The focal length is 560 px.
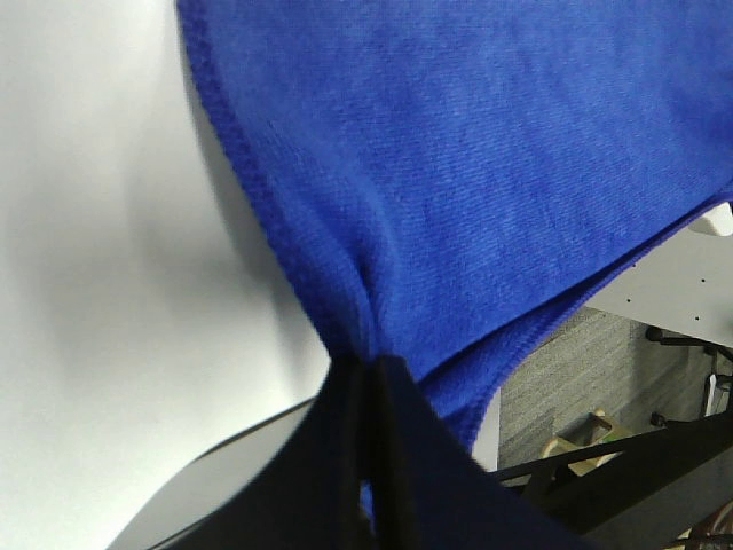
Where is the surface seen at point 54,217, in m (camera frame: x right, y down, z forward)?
(-0.061, -0.006, 0.112)

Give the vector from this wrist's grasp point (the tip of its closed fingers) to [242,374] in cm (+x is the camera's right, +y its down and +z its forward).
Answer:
(-3.2, 0.1, 2.7)

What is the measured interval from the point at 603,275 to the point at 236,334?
16.7 cm

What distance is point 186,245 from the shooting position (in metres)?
0.130

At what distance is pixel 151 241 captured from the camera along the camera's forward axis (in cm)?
12.5

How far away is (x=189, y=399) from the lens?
5.50 inches

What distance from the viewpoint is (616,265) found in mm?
249

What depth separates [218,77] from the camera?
0.123 meters

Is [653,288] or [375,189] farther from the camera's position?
[653,288]

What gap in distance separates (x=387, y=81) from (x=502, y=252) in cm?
7.2

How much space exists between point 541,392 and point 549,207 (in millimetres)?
1597

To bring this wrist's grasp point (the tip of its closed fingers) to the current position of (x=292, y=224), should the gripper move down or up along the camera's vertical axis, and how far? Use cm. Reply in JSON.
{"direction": "up", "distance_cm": 3.8}

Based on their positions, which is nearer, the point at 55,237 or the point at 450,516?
the point at 450,516

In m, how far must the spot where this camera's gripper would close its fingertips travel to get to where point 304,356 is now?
0.043

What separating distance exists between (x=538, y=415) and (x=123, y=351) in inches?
68.45

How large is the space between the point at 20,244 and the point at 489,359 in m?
0.139

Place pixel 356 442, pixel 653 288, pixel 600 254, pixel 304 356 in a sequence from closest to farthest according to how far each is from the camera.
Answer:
pixel 356 442 → pixel 304 356 → pixel 600 254 → pixel 653 288

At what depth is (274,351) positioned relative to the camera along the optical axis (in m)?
0.153

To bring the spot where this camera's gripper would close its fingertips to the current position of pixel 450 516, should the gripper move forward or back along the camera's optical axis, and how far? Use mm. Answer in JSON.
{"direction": "back", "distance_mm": 55}

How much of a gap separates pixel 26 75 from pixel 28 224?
28 mm

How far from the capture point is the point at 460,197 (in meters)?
0.177

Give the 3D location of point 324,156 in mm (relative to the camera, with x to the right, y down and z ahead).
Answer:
(-10, -23, 140)

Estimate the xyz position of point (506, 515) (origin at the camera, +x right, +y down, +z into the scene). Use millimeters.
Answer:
(16, 31, 66)

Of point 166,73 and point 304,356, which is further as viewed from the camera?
point 304,356

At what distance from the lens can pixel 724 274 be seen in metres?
1.247

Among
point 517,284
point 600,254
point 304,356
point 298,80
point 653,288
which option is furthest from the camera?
point 653,288

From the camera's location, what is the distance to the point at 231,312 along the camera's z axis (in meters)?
0.142
